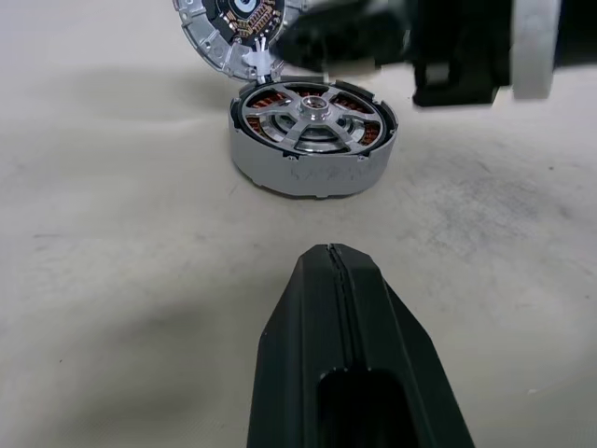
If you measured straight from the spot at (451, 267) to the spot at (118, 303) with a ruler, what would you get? about 0.141 metres
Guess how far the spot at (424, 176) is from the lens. about 0.214 metres
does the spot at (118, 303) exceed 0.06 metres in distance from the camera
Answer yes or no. yes
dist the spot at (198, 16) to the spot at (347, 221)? about 0.135 metres
